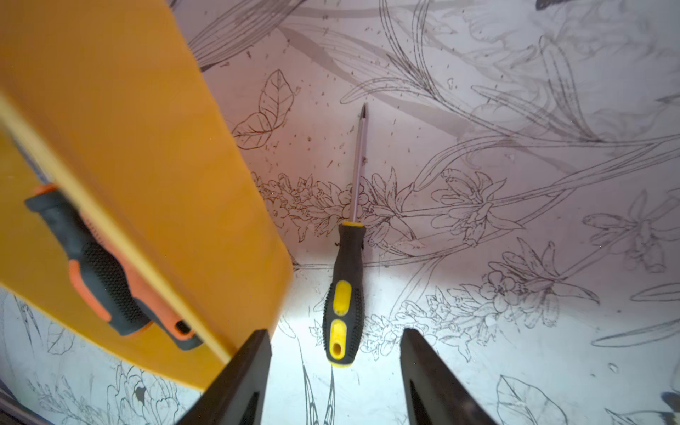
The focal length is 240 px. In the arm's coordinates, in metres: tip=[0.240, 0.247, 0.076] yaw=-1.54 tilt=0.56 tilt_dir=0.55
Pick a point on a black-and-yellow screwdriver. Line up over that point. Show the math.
Black-and-yellow screwdriver: at (344, 294)
Spot straight below the gripper: (361, 299)
Error right in the image ≈ -0.010 m
Error up in the image ≈ 0.003 m
Image right, in the arm's axes = (cos(yaw), sin(yaw)) = (cos(-1.54), sin(-1.54)) = (0.031, -1.000)
Image up, in the arm's axes = (-sin(yaw), cos(yaw)) = (1.000, 0.031)
Move = error right × image right + error up × image up = -0.010 × (0.031, -1.000) + 0.003 × (1.000, 0.031) = (0.003, 0.010) m
Target = tip + move = (0.240, 0.247) + (0.003, 0.010) = (0.243, 0.257) m
Length of the move = √(0.003² + 0.010²) = 0.010 m
Lined up before moving (within 0.02 m)? 0.010 < 0.02, so yes
